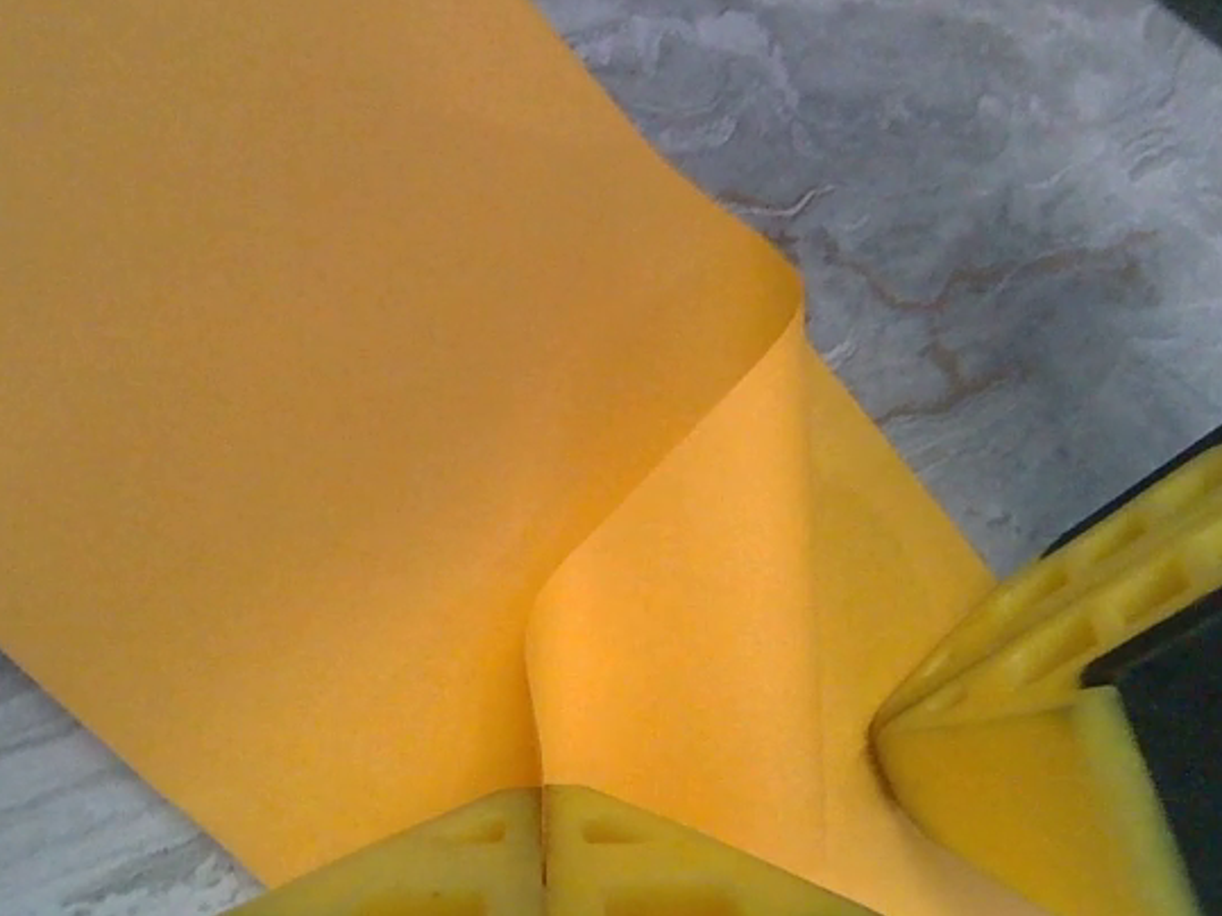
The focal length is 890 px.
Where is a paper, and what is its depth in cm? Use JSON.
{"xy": [266, 334], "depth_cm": 9.8}
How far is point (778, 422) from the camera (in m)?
0.120
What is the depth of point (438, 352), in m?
0.105
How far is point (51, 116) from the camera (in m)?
0.092
